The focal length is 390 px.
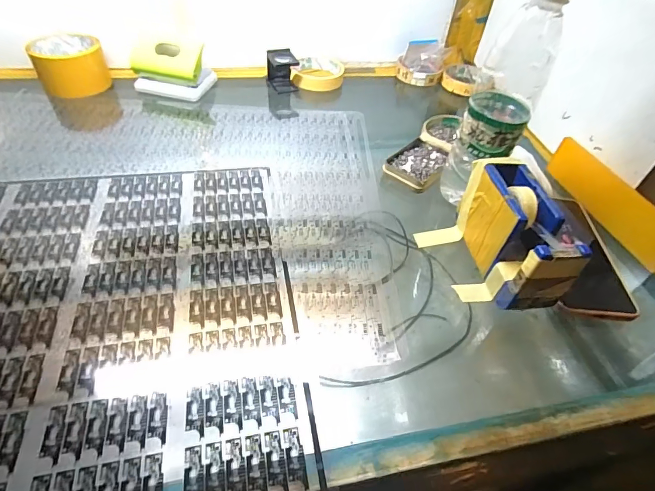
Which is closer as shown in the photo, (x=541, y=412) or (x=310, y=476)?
(x=310, y=476)

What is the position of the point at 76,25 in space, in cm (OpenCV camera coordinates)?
(-40.3, -35.2, 63.7)

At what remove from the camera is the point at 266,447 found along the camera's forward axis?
261 mm

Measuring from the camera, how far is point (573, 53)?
0.514 m

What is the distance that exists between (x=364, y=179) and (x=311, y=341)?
0.760 feet

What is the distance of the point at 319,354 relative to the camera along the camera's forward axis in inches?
12.30

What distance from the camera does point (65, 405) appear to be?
0.271 m

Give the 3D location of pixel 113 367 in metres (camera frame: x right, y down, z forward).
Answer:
(-0.159, 0.090, 0.291)

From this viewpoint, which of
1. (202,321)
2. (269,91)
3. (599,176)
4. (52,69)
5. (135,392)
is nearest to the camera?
(135,392)

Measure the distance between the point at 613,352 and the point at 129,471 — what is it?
1.878 ft

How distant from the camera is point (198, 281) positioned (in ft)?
1.155

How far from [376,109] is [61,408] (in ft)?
2.343

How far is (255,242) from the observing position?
1.281 ft

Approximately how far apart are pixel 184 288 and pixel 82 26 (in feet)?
1.835

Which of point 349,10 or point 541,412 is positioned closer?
point 541,412

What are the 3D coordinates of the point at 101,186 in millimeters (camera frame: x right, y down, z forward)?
(-249, -65, 434)

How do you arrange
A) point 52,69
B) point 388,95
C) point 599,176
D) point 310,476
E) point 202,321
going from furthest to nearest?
point 388,95
point 52,69
point 599,176
point 202,321
point 310,476

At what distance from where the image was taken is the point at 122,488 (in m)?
0.239

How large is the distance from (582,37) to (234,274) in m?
0.522

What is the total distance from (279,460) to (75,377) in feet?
0.525

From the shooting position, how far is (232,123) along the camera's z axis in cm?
54.7

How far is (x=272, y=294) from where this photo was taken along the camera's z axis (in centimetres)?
34.9

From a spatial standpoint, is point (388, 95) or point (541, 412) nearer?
point (541, 412)
